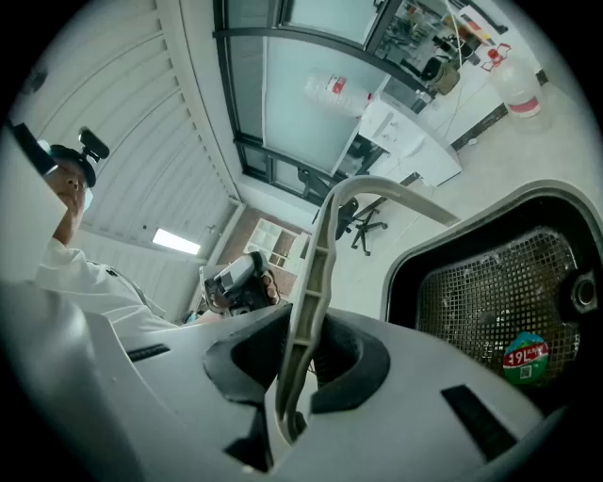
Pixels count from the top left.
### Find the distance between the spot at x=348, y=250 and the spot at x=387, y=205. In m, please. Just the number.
0.90

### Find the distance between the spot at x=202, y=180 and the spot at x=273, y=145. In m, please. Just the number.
1.40

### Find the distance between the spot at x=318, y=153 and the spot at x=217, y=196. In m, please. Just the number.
2.28

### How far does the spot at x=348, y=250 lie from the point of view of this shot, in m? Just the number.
2.18

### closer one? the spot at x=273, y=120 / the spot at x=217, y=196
spot at x=273, y=120

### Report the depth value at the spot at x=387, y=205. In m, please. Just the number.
1.65

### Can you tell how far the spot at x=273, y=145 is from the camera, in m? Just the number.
2.01

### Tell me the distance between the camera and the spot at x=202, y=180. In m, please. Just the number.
2.14

